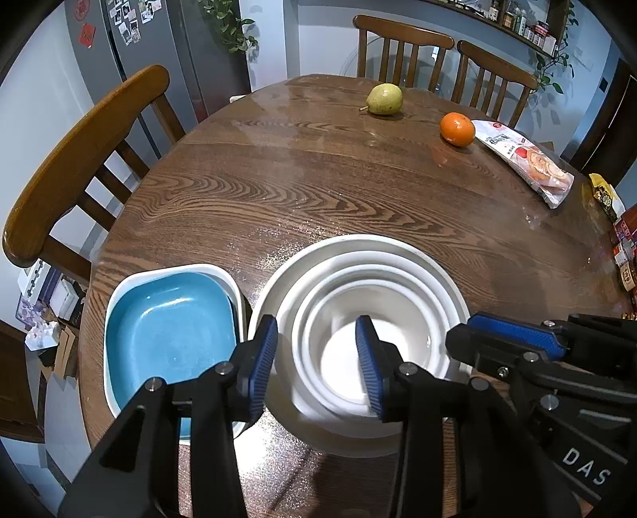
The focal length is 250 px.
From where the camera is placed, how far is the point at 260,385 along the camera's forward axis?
8.1 centimetres

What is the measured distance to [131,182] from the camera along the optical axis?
1.356m

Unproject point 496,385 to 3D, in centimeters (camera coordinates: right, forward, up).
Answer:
(16.5, 16.2, -11.6)

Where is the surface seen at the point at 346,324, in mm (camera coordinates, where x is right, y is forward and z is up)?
(19, 163, -44)

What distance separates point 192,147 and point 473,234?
41.4cm

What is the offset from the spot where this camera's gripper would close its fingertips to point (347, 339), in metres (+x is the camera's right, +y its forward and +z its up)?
(0.019, 0.029, -0.019)

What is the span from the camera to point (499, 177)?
29.6cm

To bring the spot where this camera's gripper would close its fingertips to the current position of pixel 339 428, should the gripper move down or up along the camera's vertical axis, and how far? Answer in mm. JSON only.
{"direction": "down", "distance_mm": 54}

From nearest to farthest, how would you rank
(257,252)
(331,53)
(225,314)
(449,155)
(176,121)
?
(225,314) < (257,252) < (449,155) < (176,121) < (331,53)

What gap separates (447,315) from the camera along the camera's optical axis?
0.457ft

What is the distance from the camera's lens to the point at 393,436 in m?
0.105

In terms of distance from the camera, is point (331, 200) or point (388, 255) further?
point (331, 200)

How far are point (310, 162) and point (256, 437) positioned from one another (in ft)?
0.977

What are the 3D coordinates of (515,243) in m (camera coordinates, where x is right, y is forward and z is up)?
(0.249, 0.237, 0.022)

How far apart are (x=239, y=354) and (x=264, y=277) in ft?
0.426

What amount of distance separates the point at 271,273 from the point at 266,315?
98mm

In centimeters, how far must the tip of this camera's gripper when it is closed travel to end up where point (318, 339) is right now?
2.4

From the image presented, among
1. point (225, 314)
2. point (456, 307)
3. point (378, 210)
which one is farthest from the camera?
point (378, 210)

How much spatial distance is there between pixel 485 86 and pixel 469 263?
1.171m

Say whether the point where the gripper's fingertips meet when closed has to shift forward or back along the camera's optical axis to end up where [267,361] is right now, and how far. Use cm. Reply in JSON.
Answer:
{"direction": "back", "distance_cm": 3.4}

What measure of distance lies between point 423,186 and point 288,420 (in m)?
0.282

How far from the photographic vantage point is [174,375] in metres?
0.159

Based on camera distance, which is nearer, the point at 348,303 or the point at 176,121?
the point at 348,303

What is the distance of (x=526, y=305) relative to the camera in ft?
0.652

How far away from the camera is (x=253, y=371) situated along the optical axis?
78 mm

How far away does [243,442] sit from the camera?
0.146m

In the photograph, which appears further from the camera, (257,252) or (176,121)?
(176,121)
